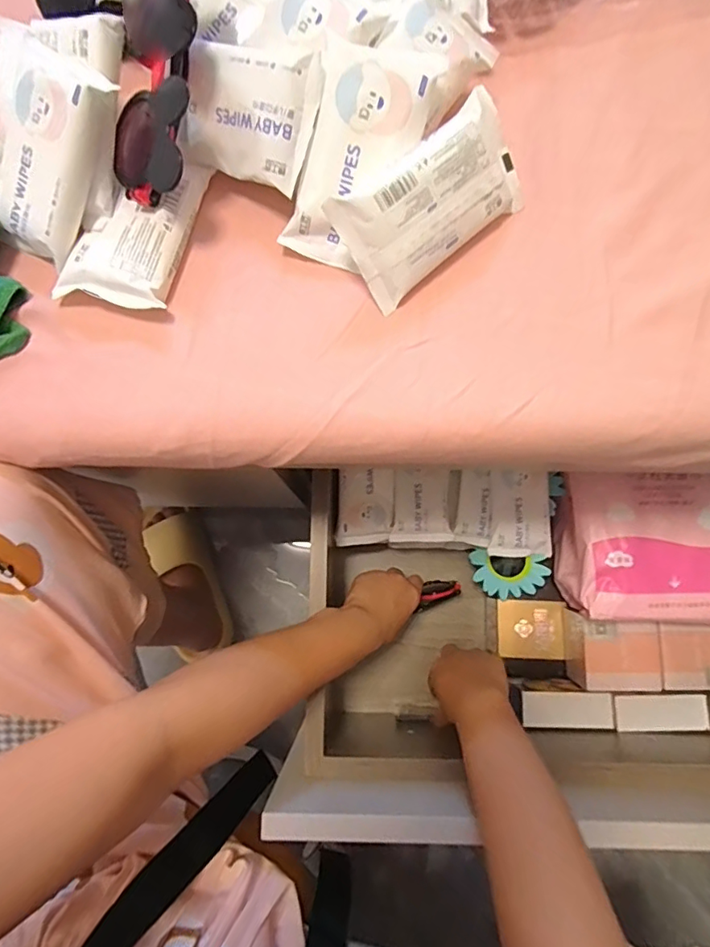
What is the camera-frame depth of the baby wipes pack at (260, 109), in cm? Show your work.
Edges: (307, 48), (288, 198)
Physical size parallel to the image plane: about 8.8 cm
Apparent size = sqrt((307 - 288)^2 + (198 - 48)^2) = 151 px
Focal length: about 500 px
Depth = focal length * physical size / apparent size = 500 * 8.8 / 151 = 29.1 cm
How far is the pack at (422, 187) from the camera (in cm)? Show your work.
Edges: (351, 258), (504, 139)
Physical size parallel to the image plane: about 11.1 cm
Apparent size = sqrt((504 - 351)^2 + (258 - 139)^2) = 194 px
Depth = focal length * physical size / apparent size = 500 * 11.1 / 194 = 28.6 cm
